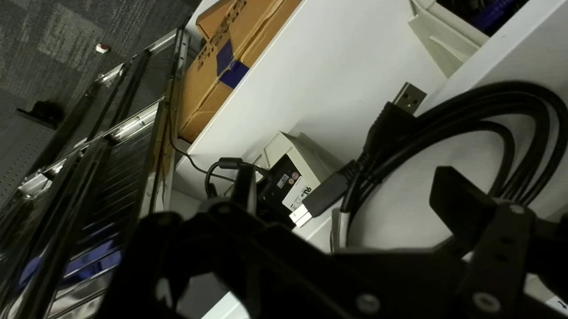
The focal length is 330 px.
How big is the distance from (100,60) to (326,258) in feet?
5.163

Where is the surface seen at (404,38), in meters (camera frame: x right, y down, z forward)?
(0.172, -0.177, 0.470)

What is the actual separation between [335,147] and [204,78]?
0.989ft

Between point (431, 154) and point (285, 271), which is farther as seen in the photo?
point (431, 154)

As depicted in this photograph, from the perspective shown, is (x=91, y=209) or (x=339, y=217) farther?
(x=91, y=209)

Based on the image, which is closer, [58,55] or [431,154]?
[431,154]

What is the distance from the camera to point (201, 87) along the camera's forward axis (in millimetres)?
635

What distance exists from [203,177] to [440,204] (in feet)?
1.458

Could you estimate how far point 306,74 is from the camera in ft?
1.571

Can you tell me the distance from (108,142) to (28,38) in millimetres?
957

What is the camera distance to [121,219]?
447 mm

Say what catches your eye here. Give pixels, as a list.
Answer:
- cable (390, 133)

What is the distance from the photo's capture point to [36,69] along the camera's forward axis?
1347 mm

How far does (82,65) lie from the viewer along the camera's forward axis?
53.76 inches

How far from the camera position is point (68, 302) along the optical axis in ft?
1.267

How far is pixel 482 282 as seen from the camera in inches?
2.86

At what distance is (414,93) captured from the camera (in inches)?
6.29

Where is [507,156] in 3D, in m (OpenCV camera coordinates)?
(0.133, -0.003, 0.195)
